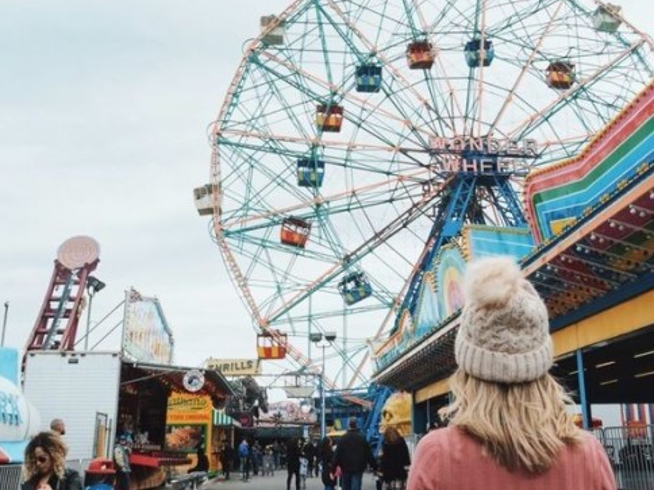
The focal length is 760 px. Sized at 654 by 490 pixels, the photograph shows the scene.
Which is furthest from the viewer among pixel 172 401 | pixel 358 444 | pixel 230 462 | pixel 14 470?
pixel 230 462

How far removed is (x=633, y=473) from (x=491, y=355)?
8780mm

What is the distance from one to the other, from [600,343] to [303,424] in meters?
52.8

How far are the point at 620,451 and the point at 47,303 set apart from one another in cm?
3316

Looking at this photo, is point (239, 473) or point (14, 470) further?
point (239, 473)

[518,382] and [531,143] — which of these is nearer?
[518,382]

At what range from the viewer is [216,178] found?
28.7 metres

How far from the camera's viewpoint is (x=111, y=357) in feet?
61.1

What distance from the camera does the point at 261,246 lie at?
28.9 meters

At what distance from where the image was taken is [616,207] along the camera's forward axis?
875cm

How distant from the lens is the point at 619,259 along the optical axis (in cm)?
999

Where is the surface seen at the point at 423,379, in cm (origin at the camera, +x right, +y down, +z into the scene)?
(280, 391, 2202)

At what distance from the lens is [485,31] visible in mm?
28424

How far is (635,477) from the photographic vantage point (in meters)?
9.50

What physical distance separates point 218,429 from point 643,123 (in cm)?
2273

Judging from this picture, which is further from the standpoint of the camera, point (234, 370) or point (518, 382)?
point (234, 370)

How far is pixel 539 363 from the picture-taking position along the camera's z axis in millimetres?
1885

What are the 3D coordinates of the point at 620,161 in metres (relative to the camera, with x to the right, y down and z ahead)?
(4.56, -1.30, 11.64)

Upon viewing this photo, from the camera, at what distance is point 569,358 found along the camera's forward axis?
1523cm

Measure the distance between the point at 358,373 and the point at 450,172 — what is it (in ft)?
30.5

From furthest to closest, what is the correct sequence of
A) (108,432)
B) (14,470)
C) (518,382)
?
(108,432) > (14,470) > (518,382)

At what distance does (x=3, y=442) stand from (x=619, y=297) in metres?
10.2

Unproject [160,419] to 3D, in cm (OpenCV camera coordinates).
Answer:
(-634, 662, 2928)
